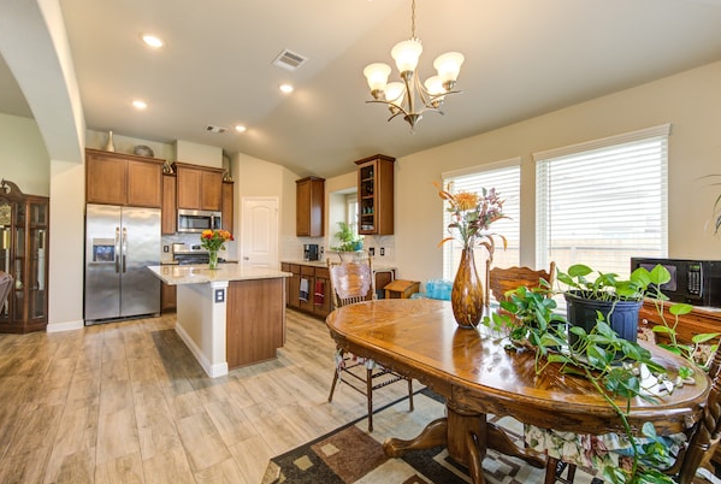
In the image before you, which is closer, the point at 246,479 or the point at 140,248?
the point at 246,479

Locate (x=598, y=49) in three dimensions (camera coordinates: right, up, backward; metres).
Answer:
(1.70, 1.37, -2.19)

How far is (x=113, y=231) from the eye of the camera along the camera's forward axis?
14.2 ft

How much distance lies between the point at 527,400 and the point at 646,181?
247cm

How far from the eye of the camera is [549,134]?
9.45 feet

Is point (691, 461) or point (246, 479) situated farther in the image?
point (246, 479)

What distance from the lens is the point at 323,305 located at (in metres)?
4.65

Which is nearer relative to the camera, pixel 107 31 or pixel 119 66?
pixel 107 31

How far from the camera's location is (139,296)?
14.9 ft

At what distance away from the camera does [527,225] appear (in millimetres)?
3038

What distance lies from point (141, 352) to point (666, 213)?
16.1ft

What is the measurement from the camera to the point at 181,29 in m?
2.55

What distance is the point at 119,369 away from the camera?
280cm

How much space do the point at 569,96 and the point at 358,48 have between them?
1.90m

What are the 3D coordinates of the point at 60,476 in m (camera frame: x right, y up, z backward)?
(-1.55, -1.21, -1.54)

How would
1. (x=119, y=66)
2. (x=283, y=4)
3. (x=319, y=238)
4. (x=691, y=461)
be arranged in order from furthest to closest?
1. (x=319, y=238)
2. (x=119, y=66)
3. (x=283, y=4)
4. (x=691, y=461)

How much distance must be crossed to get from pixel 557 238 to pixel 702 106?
1.27m

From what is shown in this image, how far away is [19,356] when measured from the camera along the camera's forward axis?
9.85 ft

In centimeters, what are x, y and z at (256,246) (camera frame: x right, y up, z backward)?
(-199, -8, -576)

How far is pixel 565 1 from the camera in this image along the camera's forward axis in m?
1.98

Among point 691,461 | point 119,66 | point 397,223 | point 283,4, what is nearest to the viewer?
point 691,461

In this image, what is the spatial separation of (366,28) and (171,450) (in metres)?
3.31

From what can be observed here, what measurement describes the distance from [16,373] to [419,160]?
4681mm
